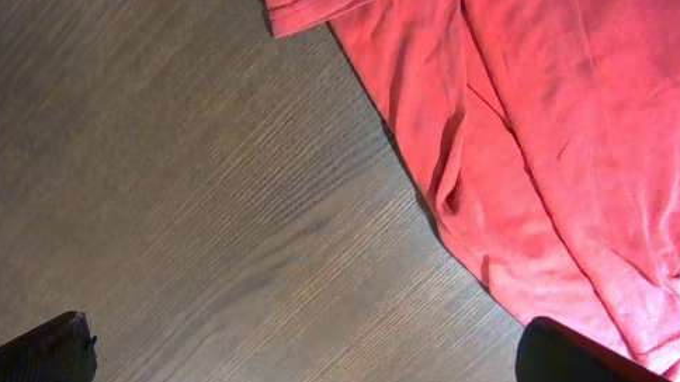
<question>Estimate the real-world distance between the point at column 306, row 242 and the point at column 270, row 16. Round it.</question>
<answer>Approx. 5 in</answer>
<question>The point at column 489, row 10 is how far from the camera? Round it.</question>
<answer>Approx. 10 in</answer>
<question>How far does the camera sit from the point at column 620, row 263? Round it.</question>
<answer>Approx. 12 in</answer>
<question>From where this photo was taken, how far away is the point at column 270, row 16? Round it.</question>
<answer>Approx. 10 in</answer>
<question>I'd like to know the distance between the point at column 562, row 360 and the point at column 40, row 155. Round it.</question>
<answer>Approx. 11 in</answer>
